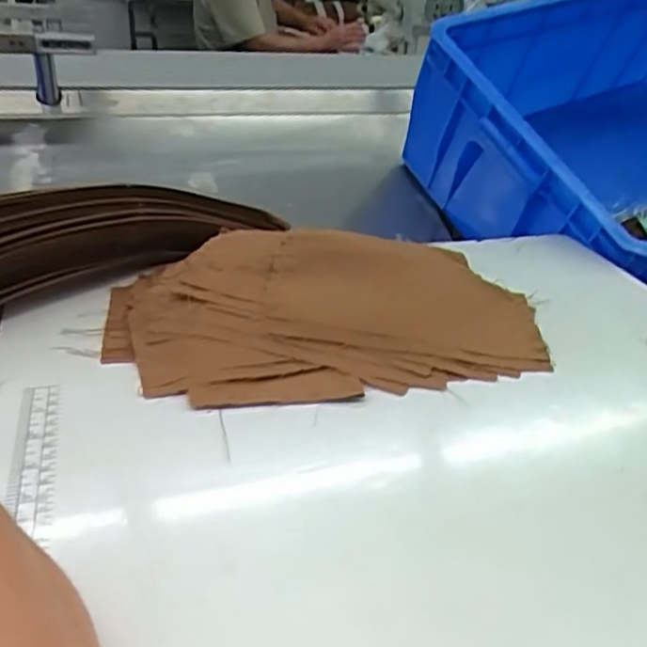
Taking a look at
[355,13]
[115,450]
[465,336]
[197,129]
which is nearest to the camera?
[115,450]

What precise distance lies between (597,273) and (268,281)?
0.305 meters

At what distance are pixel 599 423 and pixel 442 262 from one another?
0.183 meters

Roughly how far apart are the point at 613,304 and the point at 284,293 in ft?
0.886

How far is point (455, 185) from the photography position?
82.6cm

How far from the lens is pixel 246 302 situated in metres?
0.473

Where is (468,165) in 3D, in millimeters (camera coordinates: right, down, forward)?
(174, -189, 794)

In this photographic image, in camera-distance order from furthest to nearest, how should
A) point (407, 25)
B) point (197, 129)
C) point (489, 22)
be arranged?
point (407, 25), point (197, 129), point (489, 22)

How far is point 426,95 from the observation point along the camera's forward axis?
832mm

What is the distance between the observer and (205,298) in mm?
478

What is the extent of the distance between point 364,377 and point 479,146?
42.1 centimetres

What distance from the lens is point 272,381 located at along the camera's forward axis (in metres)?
0.431

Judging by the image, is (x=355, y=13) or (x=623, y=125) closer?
(x=623, y=125)

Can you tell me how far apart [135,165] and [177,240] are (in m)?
0.304

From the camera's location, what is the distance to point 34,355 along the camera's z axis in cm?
44.3

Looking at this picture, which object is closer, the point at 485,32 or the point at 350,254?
the point at 350,254

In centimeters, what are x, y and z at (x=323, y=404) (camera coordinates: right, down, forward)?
(0.0, 5.1, 41.8)

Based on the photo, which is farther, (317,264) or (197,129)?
(197,129)

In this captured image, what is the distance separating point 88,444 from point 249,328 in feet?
0.420

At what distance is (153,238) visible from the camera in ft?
1.798

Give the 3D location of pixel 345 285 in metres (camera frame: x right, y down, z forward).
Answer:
(0.017, -0.029, 0.503)

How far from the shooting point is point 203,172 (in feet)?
2.670

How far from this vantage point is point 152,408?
1.335 ft
